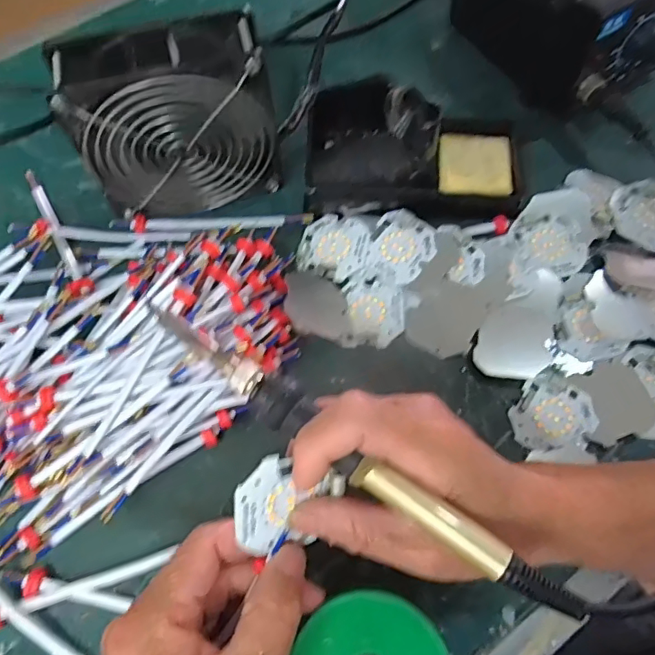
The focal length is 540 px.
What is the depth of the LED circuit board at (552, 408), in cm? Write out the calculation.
Edge pixels: (507, 415), (597, 416)
Real size ≈ 5.5 cm
Size in pixels = √((597 - 507)² + (416 - 415)²) = 90 px
Depth = focal length · real size / size in pixels = 540 · 5.5 / 90 = 33.0 cm
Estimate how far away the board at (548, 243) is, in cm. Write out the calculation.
Edge pixels: (515, 246), (588, 246)
Real size ≈ 5.0 cm
Size in pixels = 588 - 515 = 73 px
Depth = focal length · real size / size in pixels = 540 · 5.0 / 73 = 37.0 cm
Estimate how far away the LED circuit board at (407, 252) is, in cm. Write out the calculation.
Edge pixels: (427, 223), (385, 274)
Real size ≈ 4.5 cm
Size in pixels = √((427 - 385)² + (274 - 223)²) = 66 px
Depth = focal length · real size / size in pixels = 540 · 4.5 / 66 = 36.8 cm
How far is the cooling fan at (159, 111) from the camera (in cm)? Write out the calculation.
Edge pixels: (53, 115), (268, 75)
Real size ≈ 13.9 cm
Size in pixels = √((268 - 53)² + (115 - 75)²) = 219 px
Depth = focal length · real size / size in pixels = 540 · 13.9 / 219 = 34.3 cm
